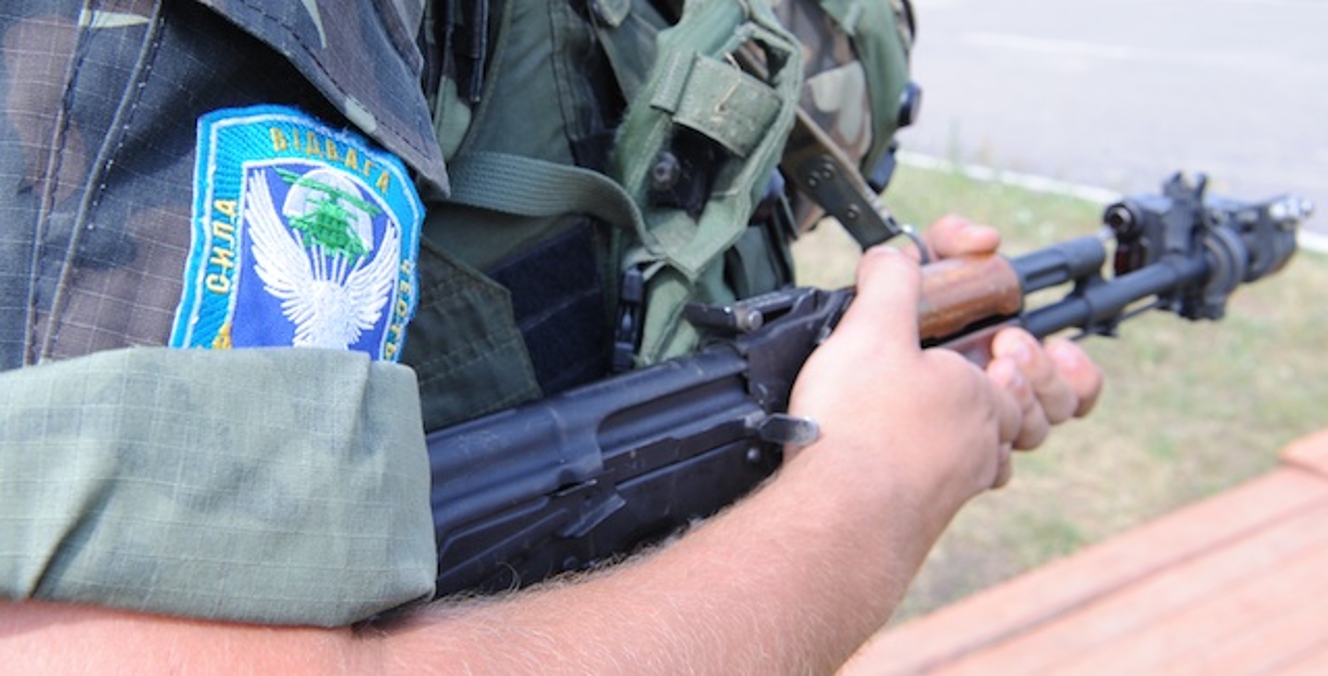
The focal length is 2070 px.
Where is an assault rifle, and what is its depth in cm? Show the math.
Position in the image: (752, 368)
Edges: (434, 523), (1299, 200)
Apparent span = sqrt((1299 - 434)^2 + (523 - 200)^2) = 923 px
Real span: about 50.4 cm
Depth = focal length * real span / apparent span = 2070 * 50.4 / 923 = 113.0 cm
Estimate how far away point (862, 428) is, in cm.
112.9
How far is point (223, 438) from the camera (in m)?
0.804
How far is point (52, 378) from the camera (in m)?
0.783
